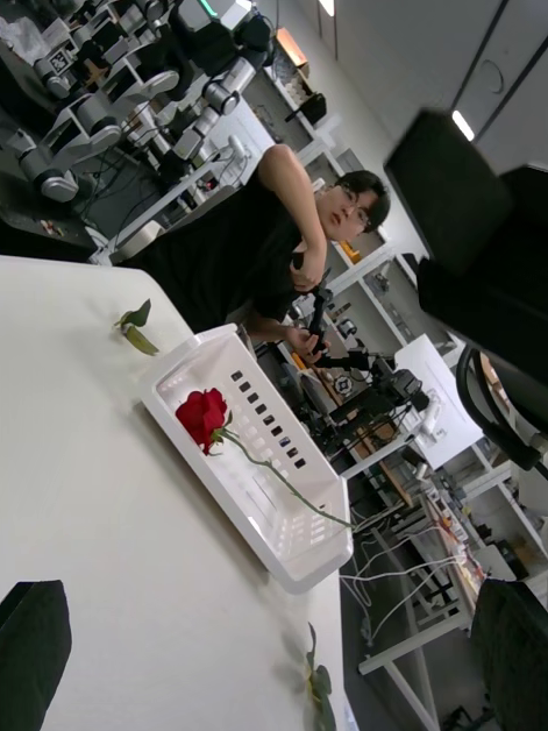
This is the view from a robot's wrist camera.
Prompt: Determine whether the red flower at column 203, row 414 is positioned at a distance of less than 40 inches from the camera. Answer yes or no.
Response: Yes

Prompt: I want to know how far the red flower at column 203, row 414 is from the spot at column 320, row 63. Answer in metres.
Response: 6.152 metres or so.

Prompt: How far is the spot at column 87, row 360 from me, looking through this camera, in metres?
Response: It's about 0.571 metres away.

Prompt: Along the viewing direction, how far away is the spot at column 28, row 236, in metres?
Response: The camera is 1.858 metres from the spot at column 28, row 236.

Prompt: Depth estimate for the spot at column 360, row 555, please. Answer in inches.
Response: Roughly 142.3 inches from the viewpoint.

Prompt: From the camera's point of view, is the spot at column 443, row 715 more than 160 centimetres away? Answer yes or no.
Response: Yes

